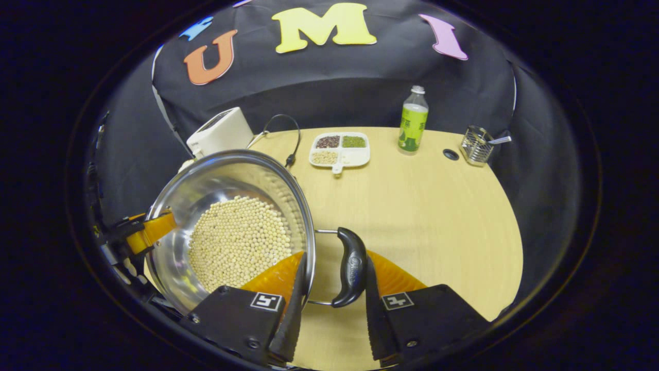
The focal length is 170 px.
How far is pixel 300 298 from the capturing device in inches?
2.89

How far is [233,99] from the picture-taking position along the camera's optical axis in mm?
492

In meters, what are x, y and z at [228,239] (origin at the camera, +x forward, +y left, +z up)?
(0.189, 0.143, -0.079)

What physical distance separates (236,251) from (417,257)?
291mm

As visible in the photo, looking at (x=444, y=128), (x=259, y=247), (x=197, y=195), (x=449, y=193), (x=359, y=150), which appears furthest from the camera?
(x=444, y=128)

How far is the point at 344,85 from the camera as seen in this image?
47.8cm

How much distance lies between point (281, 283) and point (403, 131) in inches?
16.89

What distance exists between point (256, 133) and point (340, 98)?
396 millimetres

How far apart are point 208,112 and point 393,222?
85.7 centimetres

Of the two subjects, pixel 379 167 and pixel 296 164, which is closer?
pixel 379 167

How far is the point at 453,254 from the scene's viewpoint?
227 millimetres

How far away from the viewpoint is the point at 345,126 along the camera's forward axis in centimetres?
61.7

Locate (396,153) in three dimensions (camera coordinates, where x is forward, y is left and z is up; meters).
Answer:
(0.425, -0.182, 0.113)

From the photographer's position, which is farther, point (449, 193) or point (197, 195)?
point (449, 193)

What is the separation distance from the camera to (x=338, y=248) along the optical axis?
273mm

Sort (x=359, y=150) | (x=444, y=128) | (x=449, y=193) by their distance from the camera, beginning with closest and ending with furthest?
(x=449, y=193) < (x=359, y=150) < (x=444, y=128)

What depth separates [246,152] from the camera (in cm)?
18.6

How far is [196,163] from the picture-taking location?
0.601ft

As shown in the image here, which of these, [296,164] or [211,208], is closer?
[211,208]

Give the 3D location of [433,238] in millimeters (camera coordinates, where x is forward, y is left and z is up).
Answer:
(260, -198, -108)

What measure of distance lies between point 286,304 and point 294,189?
0.113 metres

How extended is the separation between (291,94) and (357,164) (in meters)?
0.408

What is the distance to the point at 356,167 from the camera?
40.5cm
